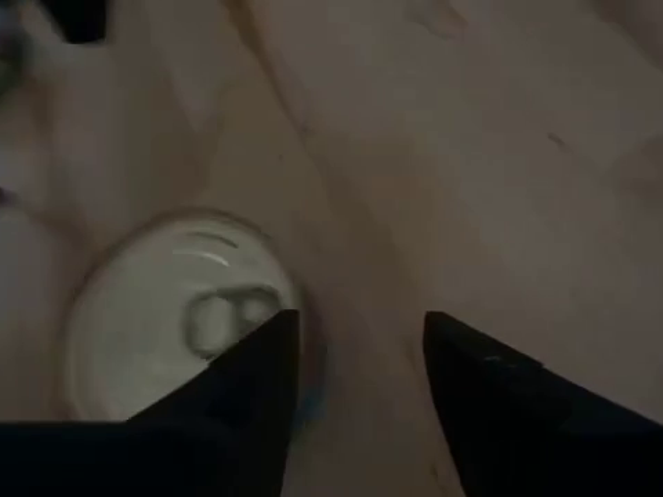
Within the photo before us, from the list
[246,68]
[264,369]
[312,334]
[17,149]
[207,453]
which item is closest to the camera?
[207,453]

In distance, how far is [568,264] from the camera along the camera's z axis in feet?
0.50

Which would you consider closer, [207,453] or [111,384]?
[207,453]

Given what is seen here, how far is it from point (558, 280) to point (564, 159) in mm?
48

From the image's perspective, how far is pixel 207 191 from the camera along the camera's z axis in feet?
0.69

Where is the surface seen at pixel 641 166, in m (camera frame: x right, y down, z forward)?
(0.109, -0.029, 0.156)

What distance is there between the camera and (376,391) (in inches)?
6.09

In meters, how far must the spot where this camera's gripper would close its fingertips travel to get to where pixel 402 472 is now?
0.06

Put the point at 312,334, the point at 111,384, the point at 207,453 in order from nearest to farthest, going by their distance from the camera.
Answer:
the point at 207,453 < the point at 312,334 < the point at 111,384

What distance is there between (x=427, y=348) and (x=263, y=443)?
0.172 feet

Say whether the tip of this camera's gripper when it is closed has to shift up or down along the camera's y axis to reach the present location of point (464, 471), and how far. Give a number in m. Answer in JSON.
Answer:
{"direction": "down", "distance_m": 0.023}

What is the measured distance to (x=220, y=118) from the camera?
0.23m

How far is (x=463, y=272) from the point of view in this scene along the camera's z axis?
0.529 feet

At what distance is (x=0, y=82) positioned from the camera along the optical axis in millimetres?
291

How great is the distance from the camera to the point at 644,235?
0.484 ft

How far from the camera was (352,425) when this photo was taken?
0.15 m

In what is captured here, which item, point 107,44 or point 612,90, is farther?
point 107,44

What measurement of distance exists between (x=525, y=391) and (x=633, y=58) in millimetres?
168

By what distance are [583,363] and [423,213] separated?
0.07 metres

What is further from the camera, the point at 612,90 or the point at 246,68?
the point at 246,68

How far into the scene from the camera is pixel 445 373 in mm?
95

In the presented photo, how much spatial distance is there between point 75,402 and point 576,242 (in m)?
0.21

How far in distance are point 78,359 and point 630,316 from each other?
8.57 inches

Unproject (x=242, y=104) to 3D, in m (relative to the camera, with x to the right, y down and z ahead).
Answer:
(-0.045, -0.073, 0.226)

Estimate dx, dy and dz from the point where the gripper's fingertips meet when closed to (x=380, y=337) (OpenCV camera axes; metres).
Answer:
(0.008, 0.012, 0.052)

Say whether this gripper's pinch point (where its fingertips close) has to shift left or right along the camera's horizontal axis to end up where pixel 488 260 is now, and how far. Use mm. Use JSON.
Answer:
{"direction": "right", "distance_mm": 46}

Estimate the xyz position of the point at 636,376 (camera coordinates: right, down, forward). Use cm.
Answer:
(9.2, 3.9, 13.4)
